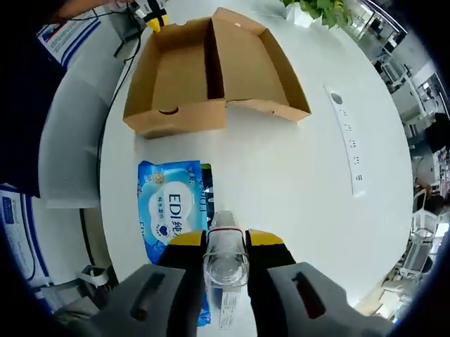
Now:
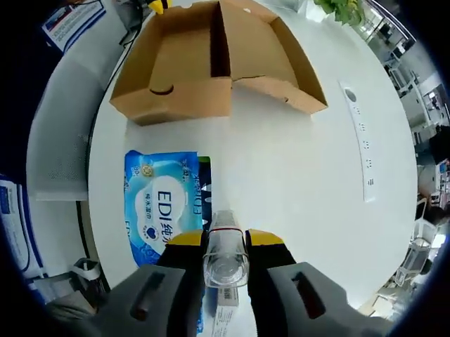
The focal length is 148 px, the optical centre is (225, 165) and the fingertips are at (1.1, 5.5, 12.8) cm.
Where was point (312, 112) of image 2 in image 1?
[299, 119]
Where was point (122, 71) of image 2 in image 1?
[129, 93]
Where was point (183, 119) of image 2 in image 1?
[186, 132]
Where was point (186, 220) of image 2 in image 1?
[194, 217]
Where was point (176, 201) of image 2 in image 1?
[185, 202]
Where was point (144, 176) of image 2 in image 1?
[156, 183]
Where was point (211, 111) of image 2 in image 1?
[209, 125]
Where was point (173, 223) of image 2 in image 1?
[182, 220]
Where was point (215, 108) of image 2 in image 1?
[213, 123]
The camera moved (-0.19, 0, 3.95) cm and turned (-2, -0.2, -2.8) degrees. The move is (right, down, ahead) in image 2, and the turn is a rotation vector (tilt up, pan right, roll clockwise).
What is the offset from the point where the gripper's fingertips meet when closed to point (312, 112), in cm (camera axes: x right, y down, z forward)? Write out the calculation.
In image 1: (299, 119)
Lens distortion: too large to triangulate
Estimated depth ≈ 20.1 cm
Right of the camera ≈ 14.3 cm
Down from the camera ≈ -8.8 cm
From the fingertips = (right, down, depth) - fingertips = (14.3, -8.8, 20.1) - (1.1, 5.5, 12.8) = (13.2, -14.3, 7.3) cm
Between the fingers? no
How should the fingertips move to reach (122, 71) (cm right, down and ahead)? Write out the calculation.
In image 1: (129, 93)
Lens distortion: too large to triangulate
Estimated depth ≈ 14.0 cm
Right of the camera ≈ -14.6 cm
Down from the camera ≈ -13.4 cm
From the fingertips = (right, down, depth) - fingertips = (-14.6, -13.4, 14.0) - (1.1, 5.5, 12.8) = (-15.7, -18.9, 1.2) cm
Between the fingers? no
